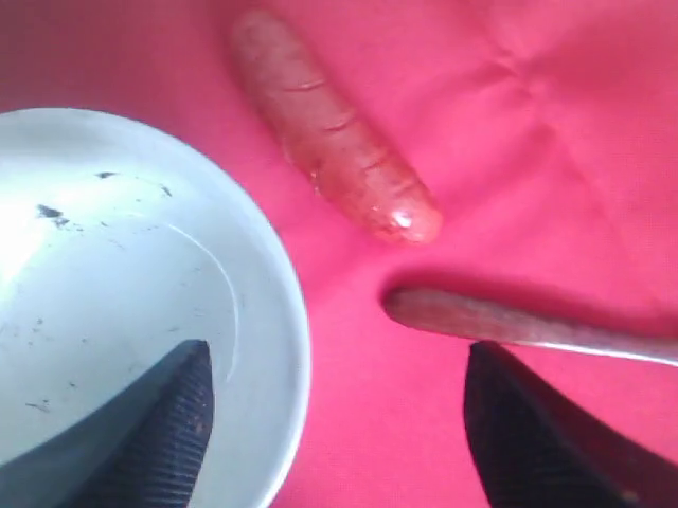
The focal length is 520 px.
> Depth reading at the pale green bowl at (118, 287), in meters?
0.189 m.
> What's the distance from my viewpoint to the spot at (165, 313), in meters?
0.190 m.
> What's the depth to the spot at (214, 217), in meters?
0.163 m.
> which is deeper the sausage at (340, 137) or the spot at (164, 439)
The sausage at (340, 137).
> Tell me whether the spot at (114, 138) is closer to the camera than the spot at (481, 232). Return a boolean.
True
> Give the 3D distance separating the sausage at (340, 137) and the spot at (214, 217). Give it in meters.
0.048 m.
